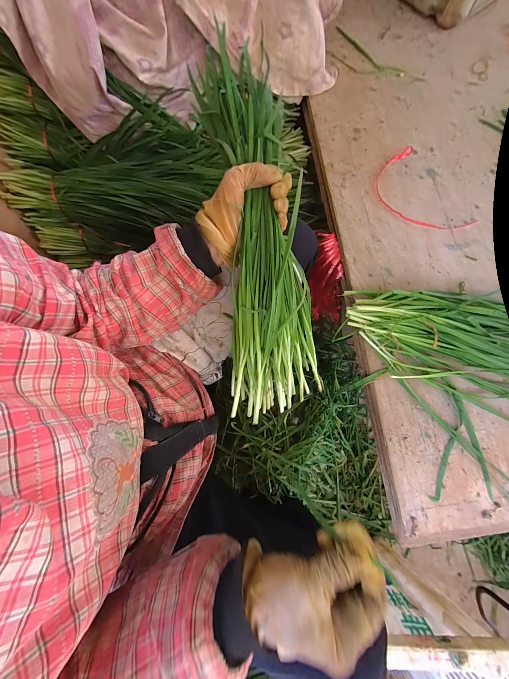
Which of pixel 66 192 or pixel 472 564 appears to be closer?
pixel 66 192

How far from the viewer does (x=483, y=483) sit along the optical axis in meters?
0.33

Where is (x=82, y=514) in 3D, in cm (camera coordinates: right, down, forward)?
(-12.9, 13.2, 18.0)

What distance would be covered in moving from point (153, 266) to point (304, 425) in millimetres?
395

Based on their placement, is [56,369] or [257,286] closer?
[56,369]

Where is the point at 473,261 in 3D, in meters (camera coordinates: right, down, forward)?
(0.374, -0.134, 0.410)

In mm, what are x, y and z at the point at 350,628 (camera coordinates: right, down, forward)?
(69, 210, 174)

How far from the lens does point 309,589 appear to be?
0.587 ft

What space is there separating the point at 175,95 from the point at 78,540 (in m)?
0.65

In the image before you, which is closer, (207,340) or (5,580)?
(5,580)

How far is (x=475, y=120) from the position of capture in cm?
49.4

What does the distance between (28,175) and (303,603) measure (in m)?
0.81

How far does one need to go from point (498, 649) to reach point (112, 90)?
3.345 feet

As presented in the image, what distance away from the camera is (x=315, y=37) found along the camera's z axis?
42.7 centimetres

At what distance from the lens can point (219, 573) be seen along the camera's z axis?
22.4cm

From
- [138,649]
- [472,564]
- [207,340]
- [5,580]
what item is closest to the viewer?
[5,580]

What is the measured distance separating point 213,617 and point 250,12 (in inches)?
31.04

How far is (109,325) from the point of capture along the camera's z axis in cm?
28.6

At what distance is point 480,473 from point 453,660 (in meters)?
0.23

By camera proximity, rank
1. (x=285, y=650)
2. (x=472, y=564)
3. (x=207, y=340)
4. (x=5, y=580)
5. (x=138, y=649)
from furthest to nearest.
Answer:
(x=472, y=564) > (x=207, y=340) > (x=138, y=649) > (x=285, y=650) > (x=5, y=580)

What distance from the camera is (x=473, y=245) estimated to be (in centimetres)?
41.6

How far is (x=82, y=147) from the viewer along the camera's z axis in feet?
1.68

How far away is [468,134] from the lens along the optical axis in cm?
48.3
